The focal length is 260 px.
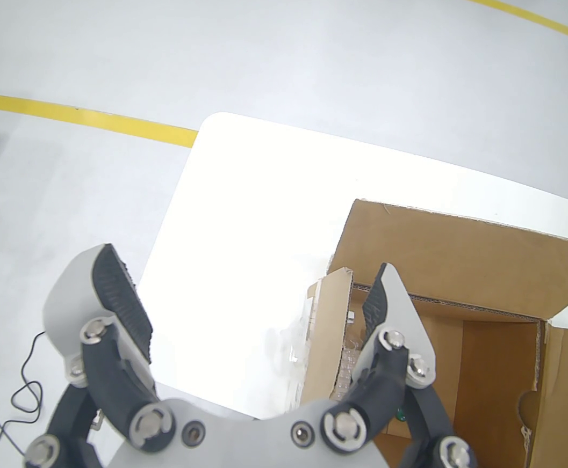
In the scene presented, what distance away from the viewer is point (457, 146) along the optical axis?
53.20 inches

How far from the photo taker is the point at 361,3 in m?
1.609

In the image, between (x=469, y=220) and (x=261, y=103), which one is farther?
(x=261, y=103)

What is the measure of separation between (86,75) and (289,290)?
1.795 m

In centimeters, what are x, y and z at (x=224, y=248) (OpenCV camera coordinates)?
(-12.1, 3.0, 51.3)

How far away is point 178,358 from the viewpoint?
0.448m

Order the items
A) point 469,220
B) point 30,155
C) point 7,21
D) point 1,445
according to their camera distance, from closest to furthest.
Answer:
point 469,220 → point 1,445 → point 30,155 → point 7,21

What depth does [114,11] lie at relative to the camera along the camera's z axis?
1526mm

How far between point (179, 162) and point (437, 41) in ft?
5.208

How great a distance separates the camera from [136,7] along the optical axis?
1.541 metres

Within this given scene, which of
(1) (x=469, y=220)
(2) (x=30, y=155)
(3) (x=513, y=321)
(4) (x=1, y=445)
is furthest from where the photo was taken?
(2) (x=30, y=155)

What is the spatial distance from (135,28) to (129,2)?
10.04 inches

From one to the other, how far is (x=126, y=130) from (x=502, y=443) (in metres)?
1.714

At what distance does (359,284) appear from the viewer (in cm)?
35.9

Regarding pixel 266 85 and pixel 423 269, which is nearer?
pixel 423 269

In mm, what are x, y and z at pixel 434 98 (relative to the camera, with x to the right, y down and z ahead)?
(772, -697, 1428)

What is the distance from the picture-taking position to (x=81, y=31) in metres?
1.467

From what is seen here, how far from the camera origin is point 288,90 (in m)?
1.401

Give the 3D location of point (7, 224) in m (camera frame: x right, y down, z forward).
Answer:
(-1.416, -0.064, 1.101)

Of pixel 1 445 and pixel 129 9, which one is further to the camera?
pixel 129 9

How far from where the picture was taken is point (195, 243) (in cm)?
51.1

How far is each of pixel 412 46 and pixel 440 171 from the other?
53.46 inches

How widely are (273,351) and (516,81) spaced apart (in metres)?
1.967
